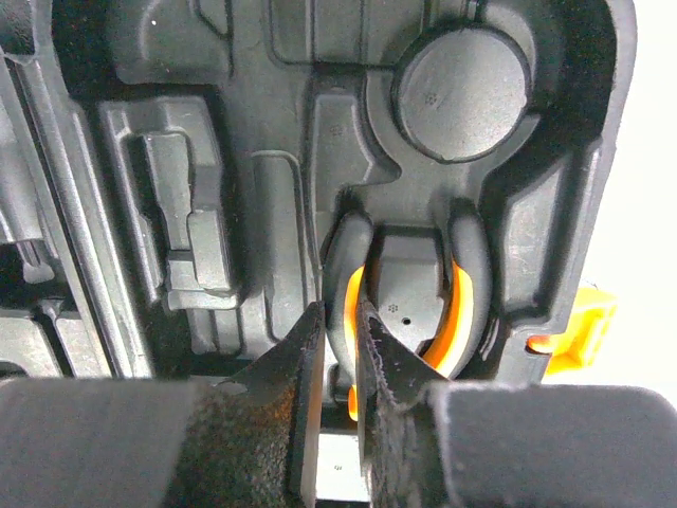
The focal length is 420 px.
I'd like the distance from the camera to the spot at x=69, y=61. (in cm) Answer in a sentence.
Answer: In this image, the depth of the spot at x=69, y=61 is roughly 10.4 cm.
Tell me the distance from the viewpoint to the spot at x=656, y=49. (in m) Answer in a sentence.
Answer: From the lens, the spot at x=656, y=49 is about 0.120 m away.
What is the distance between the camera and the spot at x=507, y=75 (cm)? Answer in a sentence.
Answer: The spot at x=507, y=75 is at a depth of 11.0 cm.
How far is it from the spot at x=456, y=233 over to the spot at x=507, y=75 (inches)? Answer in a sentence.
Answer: From the spot at x=456, y=233 to the spot at x=507, y=75 it is 1.8 in.
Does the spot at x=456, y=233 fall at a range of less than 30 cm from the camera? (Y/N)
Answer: Y.
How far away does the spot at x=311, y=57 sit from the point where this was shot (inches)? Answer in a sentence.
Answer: Seen from the camera, the spot at x=311, y=57 lies at a depth of 4.7 in.
